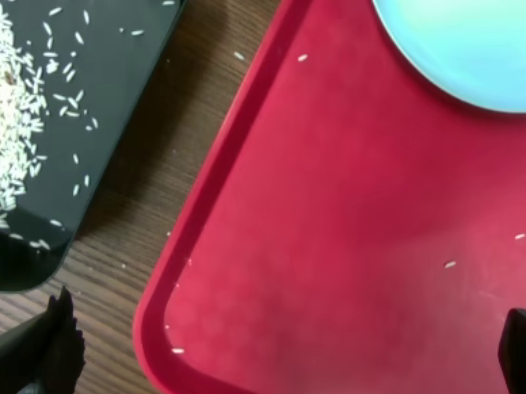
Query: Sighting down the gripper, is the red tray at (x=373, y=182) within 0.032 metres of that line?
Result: no
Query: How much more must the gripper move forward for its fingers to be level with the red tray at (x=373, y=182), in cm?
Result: 16.3 centimetres ahead.
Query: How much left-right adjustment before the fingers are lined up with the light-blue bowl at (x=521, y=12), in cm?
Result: Roughly 13.7 centimetres right.
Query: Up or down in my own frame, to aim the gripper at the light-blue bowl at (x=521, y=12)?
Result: You'd move up.
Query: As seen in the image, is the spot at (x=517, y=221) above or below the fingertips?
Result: In the image, the spot at (x=517, y=221) is above the fingertips.
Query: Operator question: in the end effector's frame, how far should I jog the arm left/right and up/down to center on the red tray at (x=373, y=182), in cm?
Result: The gripper should go 4.9 centimetres right and 4.5 centimetres down.
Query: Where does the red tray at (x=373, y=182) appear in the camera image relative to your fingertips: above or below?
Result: In the camera image, the red tray at (x=373, y=182) is above the fingertips.
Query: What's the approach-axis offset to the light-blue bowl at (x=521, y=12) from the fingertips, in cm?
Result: Something like 20.5 centimetres.
